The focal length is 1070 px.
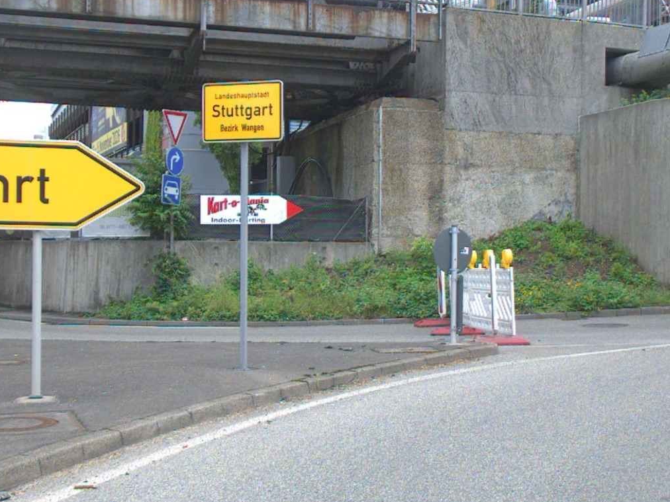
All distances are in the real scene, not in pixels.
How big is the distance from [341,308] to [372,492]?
14537mm

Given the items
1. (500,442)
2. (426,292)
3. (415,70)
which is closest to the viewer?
(500,442)

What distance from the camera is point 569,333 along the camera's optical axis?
17.0 metres

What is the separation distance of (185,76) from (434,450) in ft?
63.3

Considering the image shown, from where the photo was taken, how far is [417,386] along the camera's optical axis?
11.2 m

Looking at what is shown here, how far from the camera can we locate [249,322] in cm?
2130

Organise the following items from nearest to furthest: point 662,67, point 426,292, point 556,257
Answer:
point 426,292
point 556,257
point 662,67

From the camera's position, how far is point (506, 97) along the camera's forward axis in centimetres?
2609

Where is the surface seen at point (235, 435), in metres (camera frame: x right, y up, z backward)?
(-0.81, -1.42, -8.65)

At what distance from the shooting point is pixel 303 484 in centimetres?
704

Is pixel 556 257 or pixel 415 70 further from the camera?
pixel 415 70

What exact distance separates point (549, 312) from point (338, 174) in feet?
28.8

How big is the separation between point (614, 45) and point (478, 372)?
1692cm

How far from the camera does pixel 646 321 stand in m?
18.9

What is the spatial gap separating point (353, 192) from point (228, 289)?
554 cm

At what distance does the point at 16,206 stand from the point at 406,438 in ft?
12.7

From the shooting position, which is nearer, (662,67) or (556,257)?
(556,257)

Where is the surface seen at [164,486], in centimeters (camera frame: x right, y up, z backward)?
(-111, -146, -695)

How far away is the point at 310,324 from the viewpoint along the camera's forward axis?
21.0m

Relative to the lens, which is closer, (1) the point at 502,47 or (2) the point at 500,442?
(2) the point at 500,442

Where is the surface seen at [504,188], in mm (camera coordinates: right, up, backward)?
(4120, 1450, -26100)

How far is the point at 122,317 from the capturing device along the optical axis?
896 inches

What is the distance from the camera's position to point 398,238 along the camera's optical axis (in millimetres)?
25275
